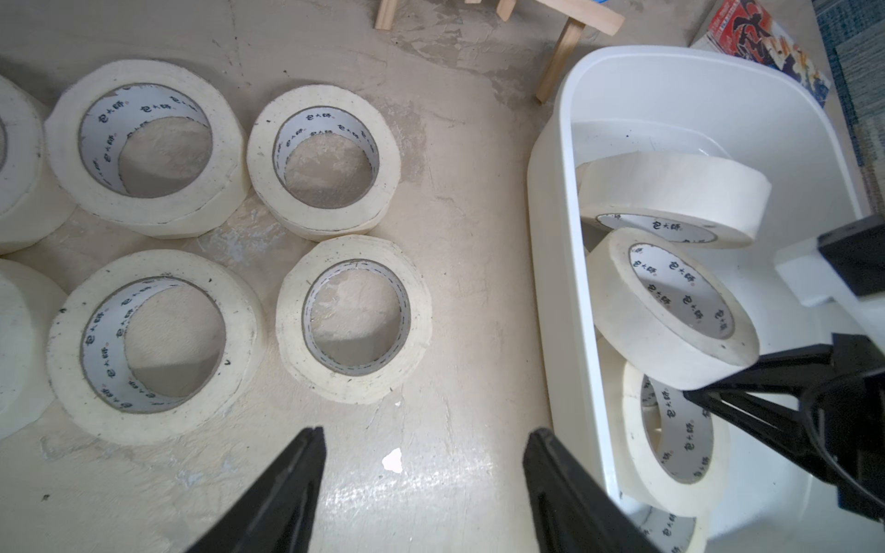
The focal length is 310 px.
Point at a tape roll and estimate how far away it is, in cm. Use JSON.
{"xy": [318, 108], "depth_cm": 24.9}
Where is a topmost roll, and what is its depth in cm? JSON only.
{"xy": [696, 198], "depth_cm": 19.4}
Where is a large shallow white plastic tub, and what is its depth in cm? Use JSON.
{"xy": [640, 98], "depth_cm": 30.2}
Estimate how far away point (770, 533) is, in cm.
30.7
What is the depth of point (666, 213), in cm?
20.3
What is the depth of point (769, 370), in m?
0.20
